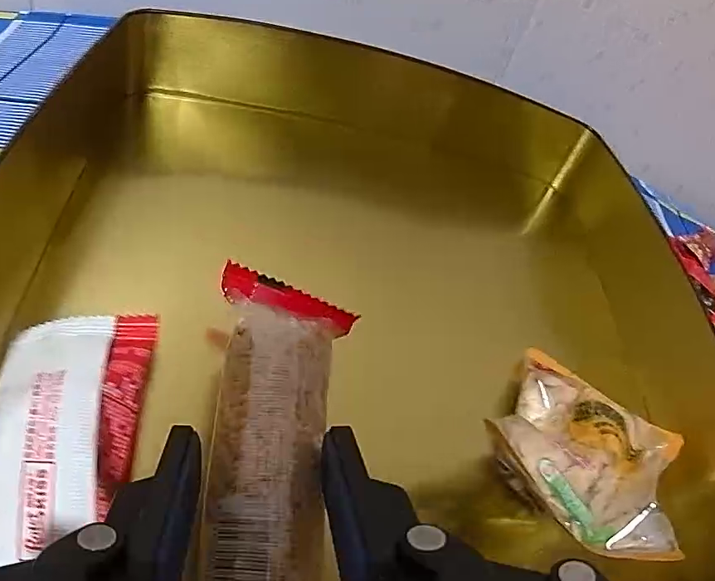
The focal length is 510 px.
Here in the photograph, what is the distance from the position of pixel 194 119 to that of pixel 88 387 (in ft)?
0.572

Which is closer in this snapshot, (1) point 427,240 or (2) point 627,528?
(2) point 627,528

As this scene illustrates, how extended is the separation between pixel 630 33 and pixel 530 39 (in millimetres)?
94

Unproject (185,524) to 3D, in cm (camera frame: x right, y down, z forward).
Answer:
(-3.1, 4.4, 8.5)

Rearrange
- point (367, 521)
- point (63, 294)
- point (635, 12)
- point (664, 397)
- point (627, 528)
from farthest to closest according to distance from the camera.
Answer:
point (635, 12)
point (664, 397)
point (63, 294)
point (627, 528)
point (367, 521)

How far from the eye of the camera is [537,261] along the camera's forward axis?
25.8 centimetres

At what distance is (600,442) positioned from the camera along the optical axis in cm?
14.9

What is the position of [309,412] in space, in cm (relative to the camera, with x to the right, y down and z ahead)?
(-1.1, 2.9, 12.0)

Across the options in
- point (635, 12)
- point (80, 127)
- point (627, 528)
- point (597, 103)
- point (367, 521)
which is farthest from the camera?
point (597, 103)

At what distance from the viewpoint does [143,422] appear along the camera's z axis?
140 mm

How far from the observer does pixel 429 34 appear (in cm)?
35.8

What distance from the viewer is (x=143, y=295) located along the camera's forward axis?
169mm

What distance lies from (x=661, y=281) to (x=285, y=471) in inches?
8.15

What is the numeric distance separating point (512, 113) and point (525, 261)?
8.8cm

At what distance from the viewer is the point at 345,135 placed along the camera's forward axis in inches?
10.79

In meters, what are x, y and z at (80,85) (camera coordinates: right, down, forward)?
(-0.109, -0.086, 0.174)

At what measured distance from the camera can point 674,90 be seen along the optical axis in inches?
14.81

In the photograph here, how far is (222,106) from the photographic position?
259 millimetres

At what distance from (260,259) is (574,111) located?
0.341 metres

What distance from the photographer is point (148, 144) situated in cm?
22.4

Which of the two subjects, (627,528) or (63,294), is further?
(63,294)

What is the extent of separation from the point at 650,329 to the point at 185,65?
0.897ft
